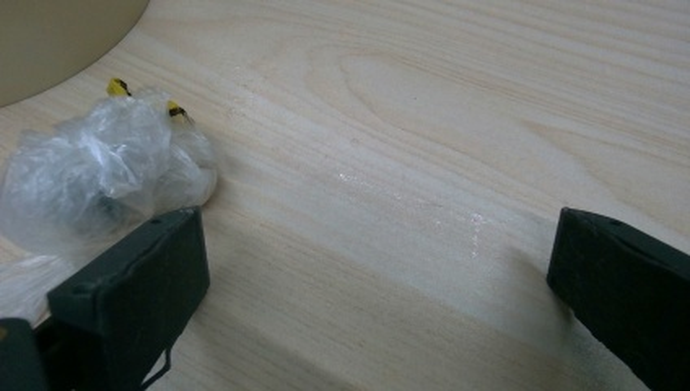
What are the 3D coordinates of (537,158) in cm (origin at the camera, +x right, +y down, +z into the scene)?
(6.4, -1.2, 11.6)

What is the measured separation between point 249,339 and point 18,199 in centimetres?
6.1

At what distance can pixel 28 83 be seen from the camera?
0.409ft

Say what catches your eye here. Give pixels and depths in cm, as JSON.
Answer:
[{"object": "wrapper", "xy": [104, 171], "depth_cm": 8.2}]

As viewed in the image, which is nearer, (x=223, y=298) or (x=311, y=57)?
(x=223, y=298)

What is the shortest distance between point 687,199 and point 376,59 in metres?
0.111

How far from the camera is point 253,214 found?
4.21 inches

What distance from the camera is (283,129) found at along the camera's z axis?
12.1 cm

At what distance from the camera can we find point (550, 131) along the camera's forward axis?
0.121 meters

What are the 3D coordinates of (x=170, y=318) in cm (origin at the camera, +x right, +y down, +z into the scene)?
(-3.4, 2.4, 6.9)

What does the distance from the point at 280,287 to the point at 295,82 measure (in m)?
0.075

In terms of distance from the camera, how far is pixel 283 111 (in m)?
0.125

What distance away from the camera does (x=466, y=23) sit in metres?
0.146

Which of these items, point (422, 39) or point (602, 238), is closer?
point (602, 238)

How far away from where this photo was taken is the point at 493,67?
5.29 inches

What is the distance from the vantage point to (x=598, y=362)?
89 millimetres

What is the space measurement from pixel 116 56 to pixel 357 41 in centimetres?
9.5

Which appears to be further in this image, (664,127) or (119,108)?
(664,127)
